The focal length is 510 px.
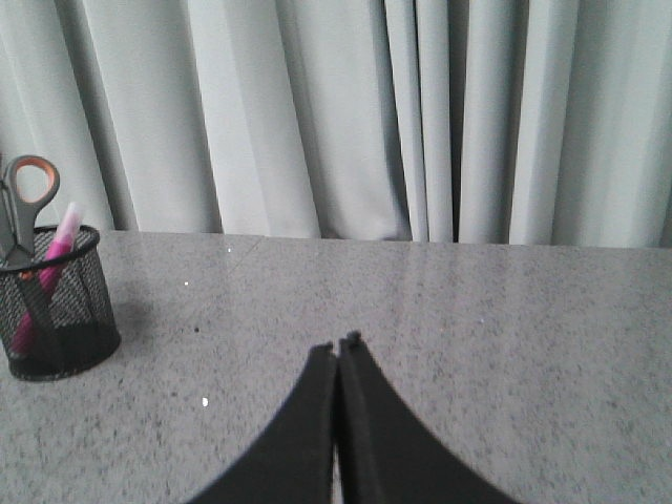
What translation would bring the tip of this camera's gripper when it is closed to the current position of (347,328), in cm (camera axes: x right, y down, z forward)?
(0.5, 4.3, 32.6)

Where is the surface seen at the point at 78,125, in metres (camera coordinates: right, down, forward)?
(-0.331, -0.146, 0.656)

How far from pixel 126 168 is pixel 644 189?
60.6 cm

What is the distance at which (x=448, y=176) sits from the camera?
61.0cm

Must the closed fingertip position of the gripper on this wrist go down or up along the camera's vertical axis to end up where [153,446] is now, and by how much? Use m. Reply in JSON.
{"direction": "down", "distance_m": 0.095}

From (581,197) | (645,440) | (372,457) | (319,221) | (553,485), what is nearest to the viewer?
(372,457)

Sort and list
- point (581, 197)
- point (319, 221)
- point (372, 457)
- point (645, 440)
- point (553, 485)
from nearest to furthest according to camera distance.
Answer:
point (372, 457) → point (553, 485) → point (645, 440) → point (581, 197) → point (319, 221)

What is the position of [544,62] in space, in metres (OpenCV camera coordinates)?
(0.211, -0.184, 0.534)

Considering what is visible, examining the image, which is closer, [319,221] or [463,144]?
[463,144]

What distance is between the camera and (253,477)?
2.59 inches

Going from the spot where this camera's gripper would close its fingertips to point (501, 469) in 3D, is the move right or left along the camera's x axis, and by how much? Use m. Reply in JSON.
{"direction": "right", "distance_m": 0.091}

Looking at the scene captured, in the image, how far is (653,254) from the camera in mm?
551

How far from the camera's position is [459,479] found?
2.52 inches

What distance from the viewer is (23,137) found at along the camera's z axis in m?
0.701

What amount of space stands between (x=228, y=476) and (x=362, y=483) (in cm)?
1.7

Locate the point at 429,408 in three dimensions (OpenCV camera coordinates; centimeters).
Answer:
(6.0, 11.2, 34.5)

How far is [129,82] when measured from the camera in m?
0.614

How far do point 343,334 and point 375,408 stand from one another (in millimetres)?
355

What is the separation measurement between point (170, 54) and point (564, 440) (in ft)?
1.862

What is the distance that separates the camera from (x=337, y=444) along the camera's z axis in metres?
0.091

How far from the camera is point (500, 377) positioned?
14.64 inches

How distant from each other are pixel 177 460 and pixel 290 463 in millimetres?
276

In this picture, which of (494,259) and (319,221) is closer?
(494,259)

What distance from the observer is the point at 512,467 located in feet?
0.971

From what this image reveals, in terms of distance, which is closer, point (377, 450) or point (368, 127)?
point (377, 450)

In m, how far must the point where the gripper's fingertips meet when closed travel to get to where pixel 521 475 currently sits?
0.224

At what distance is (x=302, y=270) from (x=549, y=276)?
253mm
